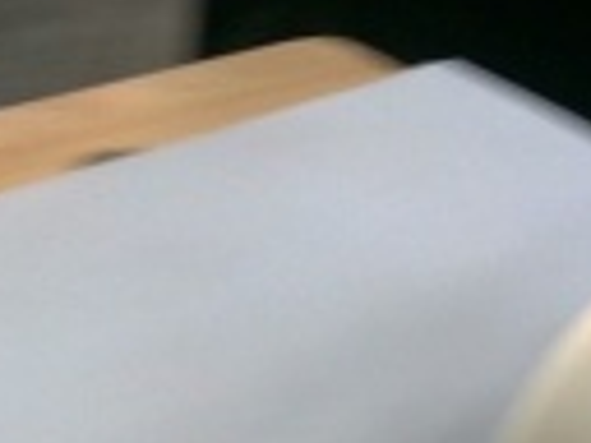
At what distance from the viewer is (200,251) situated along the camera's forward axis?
0.425 m

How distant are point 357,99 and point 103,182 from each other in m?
0.187

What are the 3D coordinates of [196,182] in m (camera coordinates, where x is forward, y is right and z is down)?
(0.471, -0.047, -0.018)

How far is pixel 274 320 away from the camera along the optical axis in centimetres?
39.3

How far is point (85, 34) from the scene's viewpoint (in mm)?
2115

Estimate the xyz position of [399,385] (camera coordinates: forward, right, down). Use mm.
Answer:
(374, 39, 62)

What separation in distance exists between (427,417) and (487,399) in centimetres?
3.0

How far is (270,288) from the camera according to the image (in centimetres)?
41.0

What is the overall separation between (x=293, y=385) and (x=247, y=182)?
0.471 feet

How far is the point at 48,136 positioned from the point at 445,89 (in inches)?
9.67

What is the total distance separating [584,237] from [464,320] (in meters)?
0.116

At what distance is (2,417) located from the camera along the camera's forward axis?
1.053 ft

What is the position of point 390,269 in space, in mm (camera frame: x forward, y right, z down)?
(441, 41, 22)

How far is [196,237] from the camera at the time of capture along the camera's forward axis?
0.433m

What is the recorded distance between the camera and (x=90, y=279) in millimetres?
393

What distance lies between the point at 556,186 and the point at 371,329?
188 mm

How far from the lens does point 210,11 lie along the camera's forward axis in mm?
1560

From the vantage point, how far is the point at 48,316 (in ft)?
1.213
